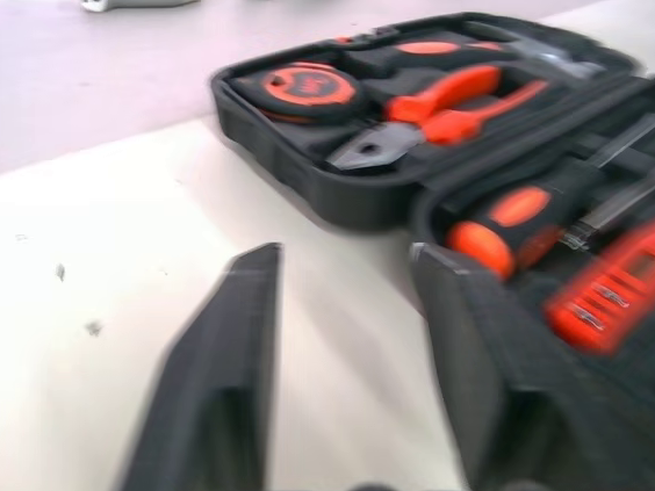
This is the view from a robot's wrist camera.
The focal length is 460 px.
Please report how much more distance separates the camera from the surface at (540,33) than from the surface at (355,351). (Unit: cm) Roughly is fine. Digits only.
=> 18
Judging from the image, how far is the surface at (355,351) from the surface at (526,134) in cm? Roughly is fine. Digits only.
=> 13
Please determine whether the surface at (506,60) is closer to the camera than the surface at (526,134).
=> No.
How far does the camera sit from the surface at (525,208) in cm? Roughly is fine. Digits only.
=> 17
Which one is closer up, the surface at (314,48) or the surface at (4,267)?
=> surface at (4,267)
